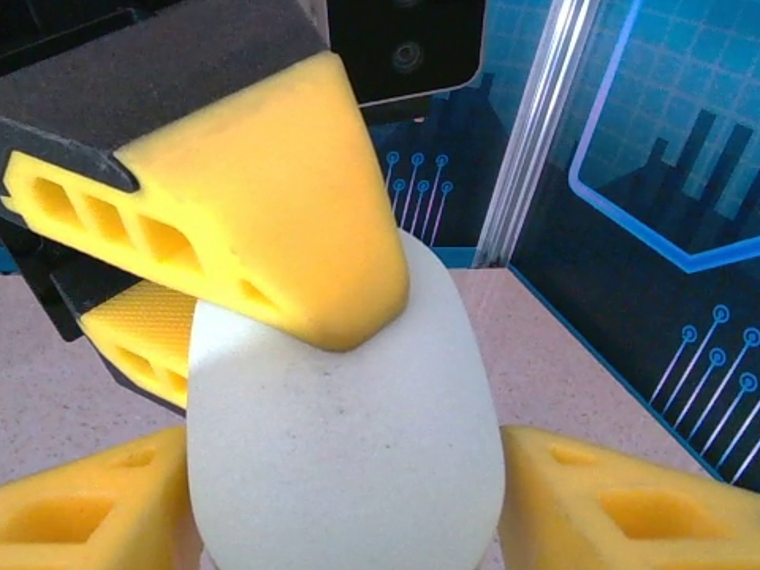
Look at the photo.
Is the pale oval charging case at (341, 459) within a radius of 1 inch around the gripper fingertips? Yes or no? yes
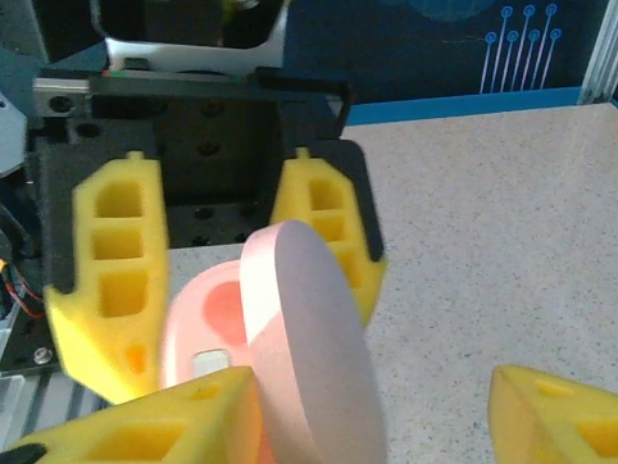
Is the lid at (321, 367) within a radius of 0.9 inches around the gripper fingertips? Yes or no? yes
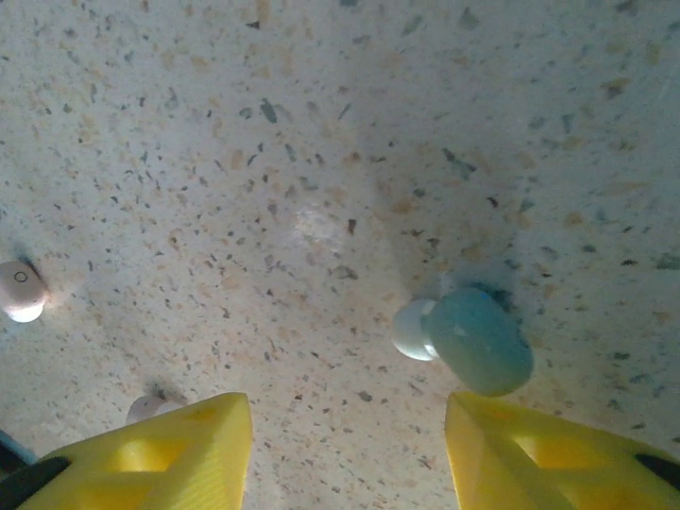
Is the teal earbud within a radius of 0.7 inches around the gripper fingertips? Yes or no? no
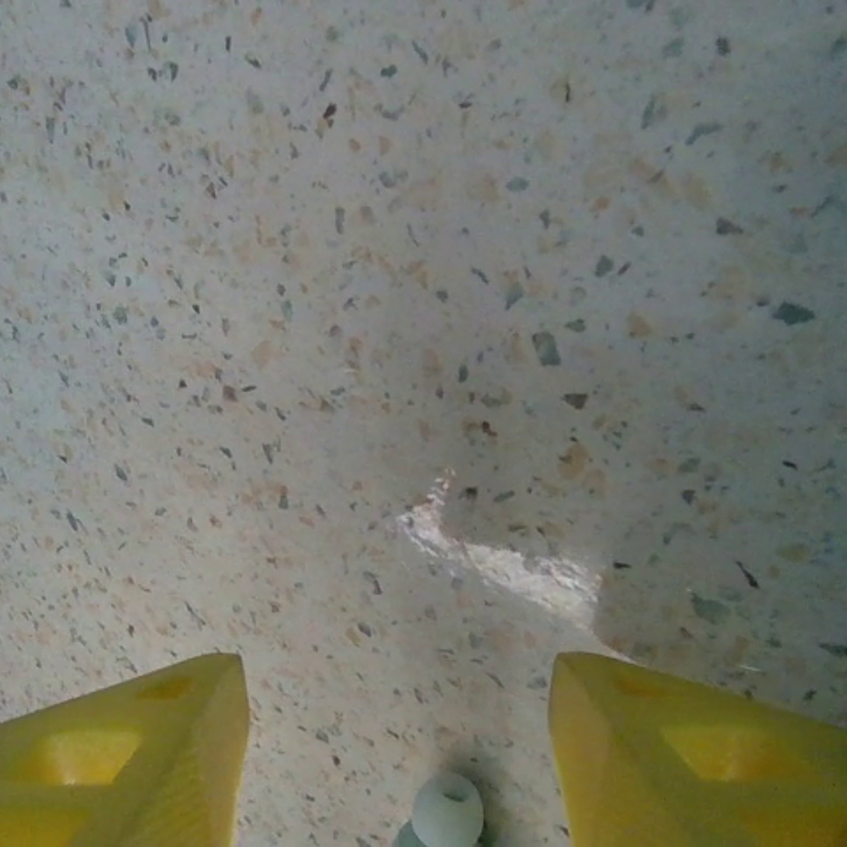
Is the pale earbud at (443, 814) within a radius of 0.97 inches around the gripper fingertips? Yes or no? no
